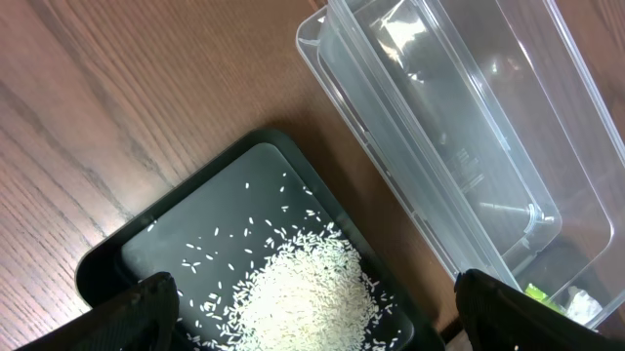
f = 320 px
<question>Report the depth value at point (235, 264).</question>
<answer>28.4 centimetres</answer>
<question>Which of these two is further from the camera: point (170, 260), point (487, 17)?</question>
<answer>Point (487, 17)</answer>
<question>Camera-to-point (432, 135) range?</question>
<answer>31.4 centimetres</answer>
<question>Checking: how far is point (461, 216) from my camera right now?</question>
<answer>21.5 centimetres</answer>
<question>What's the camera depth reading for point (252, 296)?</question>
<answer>28.9 centimetres</answer>
